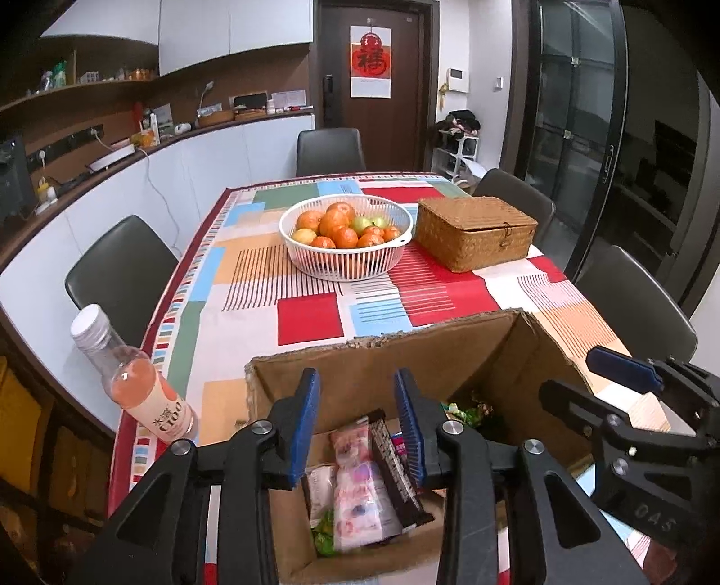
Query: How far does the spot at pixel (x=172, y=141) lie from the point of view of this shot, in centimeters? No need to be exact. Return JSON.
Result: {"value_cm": 116}
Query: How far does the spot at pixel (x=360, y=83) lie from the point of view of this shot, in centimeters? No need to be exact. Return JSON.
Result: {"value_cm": 168}
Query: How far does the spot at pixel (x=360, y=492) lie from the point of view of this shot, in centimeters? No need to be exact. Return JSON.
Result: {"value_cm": 19}
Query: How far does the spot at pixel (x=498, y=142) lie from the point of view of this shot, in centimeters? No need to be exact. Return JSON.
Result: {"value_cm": 152}
